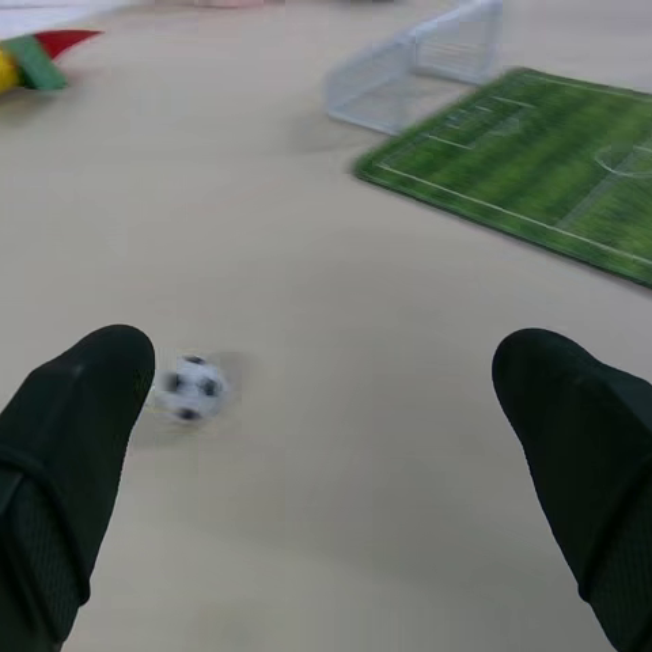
Q: how wide would u say the soccer ball is
In m, please.
A: About 0.021 metres.
